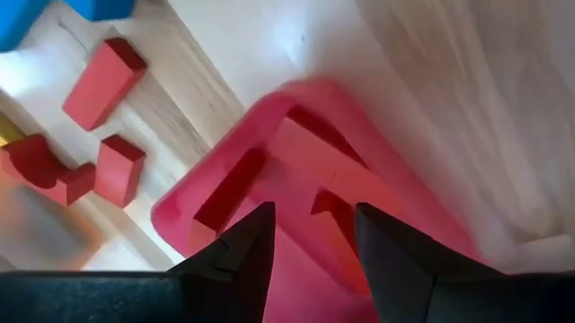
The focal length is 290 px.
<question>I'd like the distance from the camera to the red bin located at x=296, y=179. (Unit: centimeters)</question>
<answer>20.2</answer>
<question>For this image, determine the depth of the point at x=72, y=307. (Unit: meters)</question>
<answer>0.037</answer>
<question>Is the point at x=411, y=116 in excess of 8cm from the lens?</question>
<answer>Yes.</answer>
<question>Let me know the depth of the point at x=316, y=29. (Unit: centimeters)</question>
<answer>15.1</answer>
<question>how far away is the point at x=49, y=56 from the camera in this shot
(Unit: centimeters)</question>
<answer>20.4</answer>
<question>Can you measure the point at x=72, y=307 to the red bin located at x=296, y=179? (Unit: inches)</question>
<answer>6.7</answer>
